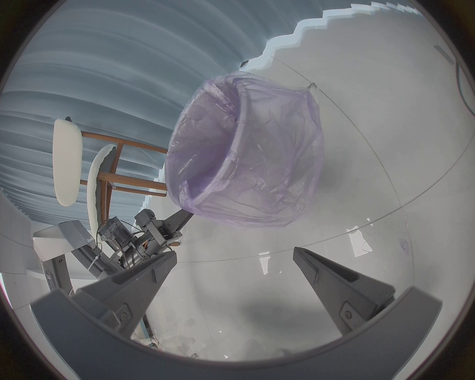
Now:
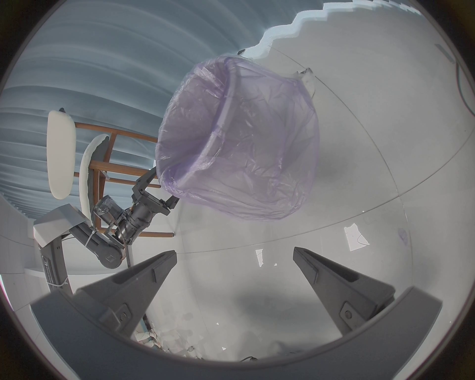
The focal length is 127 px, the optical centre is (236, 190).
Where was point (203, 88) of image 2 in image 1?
[212, 103]
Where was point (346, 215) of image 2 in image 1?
[349, 226]
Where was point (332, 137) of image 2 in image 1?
[335, 149]
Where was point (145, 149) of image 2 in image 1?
[150, 158]
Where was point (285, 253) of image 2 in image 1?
[290, 263]
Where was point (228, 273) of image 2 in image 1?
[233, 282]
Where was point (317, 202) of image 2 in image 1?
[321, 213]
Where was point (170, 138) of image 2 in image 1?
[179, 152]
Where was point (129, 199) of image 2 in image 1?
[133, 206]
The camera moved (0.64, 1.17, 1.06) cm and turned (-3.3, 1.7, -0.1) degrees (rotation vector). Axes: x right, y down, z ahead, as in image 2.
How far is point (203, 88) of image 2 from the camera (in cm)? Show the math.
In image 1: (212, 103)
Lens distortion: too large to triangulate
Depth ≈ 21.4 cm
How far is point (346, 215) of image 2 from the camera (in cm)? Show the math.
In image 1: (349, 226)
Lens distortion: too large to triangulate
Depth ≈ 20.1 cm
